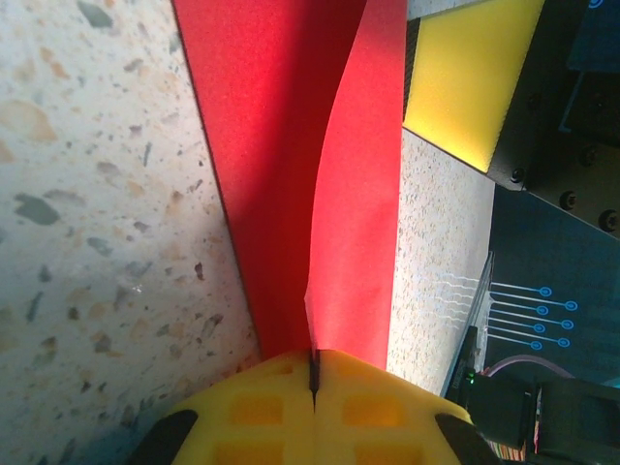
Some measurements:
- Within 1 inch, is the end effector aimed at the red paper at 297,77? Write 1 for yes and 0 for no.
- 0
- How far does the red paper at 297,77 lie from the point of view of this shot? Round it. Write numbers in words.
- Three inches.
